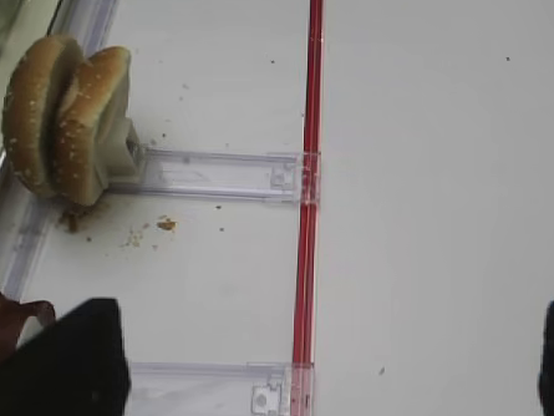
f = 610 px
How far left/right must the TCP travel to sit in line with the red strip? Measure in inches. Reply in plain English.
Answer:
0.6 inches to the left, approximately.
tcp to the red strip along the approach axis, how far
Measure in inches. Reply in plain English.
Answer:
Estimated 8.3 inches.
